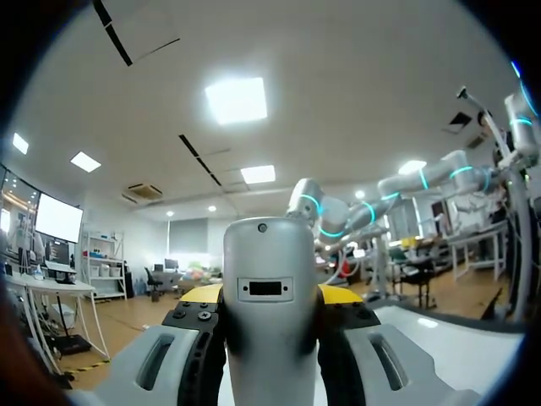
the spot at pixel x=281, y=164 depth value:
3.20 m
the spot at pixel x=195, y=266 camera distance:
2.03 m
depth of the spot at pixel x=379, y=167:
3.45 m
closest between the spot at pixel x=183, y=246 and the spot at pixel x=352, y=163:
the spot at pixel x=352, y=163
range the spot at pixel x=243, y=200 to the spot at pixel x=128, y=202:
3.32 m
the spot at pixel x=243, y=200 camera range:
4.49 m
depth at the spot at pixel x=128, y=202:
3.69 m
